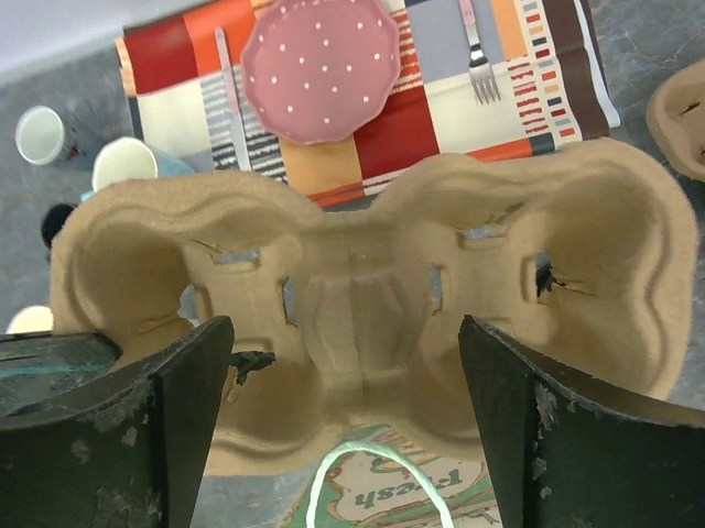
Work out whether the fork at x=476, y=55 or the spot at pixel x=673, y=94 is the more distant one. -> The fork at x=476, y=55 is further away.
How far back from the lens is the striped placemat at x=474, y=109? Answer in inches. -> I'd say 18.9 in.
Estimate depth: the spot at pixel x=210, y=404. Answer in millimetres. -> 125 mm, roughly.
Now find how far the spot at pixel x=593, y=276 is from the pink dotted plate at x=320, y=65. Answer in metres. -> About 0.454 m, straight-line.
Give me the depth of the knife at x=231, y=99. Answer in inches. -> Somewhere near 21.6 in.
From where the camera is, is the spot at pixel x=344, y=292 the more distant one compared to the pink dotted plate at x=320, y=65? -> no
